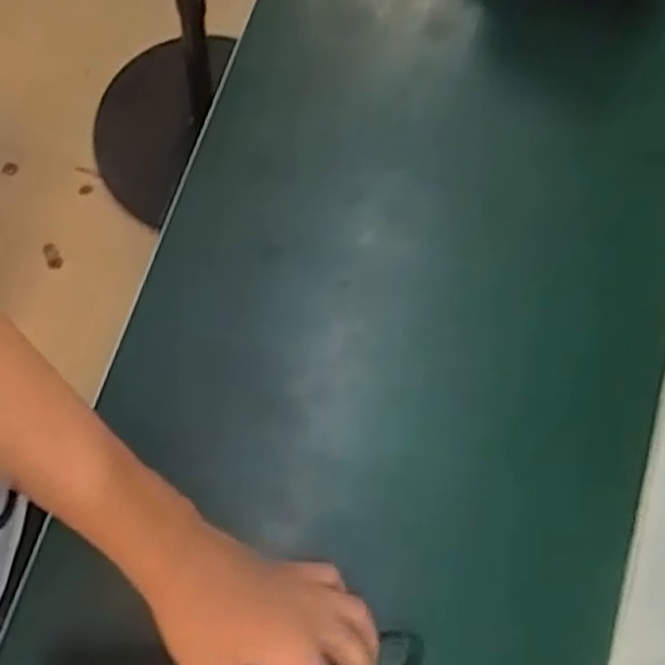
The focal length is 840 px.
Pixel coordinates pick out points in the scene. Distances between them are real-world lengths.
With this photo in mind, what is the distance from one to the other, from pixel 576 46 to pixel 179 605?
534mm

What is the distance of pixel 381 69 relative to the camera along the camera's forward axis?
657 millimetres

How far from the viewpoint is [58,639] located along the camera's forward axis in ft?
2.054

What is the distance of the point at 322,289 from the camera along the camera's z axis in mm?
629

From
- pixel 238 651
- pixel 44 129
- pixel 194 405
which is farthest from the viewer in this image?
pixel 44 129

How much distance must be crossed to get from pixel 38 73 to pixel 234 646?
3.731 ft

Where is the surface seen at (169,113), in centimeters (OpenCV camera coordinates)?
(-26.3, -35.4, 133.1)

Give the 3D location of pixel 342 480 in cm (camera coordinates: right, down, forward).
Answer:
(0.7, 10.8, 63.1)

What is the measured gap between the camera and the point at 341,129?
0.638m

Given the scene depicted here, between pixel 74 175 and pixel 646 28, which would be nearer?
pixel 646 28

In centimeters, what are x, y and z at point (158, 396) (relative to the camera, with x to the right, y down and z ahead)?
(-12.0, 4.3, 58.4)

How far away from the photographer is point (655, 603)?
632mm

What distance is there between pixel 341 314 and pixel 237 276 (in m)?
0.085

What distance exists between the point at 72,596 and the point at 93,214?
93.5 cm

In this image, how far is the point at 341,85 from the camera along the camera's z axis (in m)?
0.641

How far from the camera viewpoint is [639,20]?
2.203 feet

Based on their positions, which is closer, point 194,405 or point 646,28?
point 194,405

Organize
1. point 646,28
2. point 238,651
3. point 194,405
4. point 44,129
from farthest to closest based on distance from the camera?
point 44,129, point 646,28, point 194,405, point 238,651

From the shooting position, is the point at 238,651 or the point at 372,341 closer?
the point at 238,651

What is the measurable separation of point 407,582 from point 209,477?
0.548 ft

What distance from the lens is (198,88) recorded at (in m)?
1.292

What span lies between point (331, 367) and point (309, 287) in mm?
62

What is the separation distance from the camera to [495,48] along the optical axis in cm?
74.8
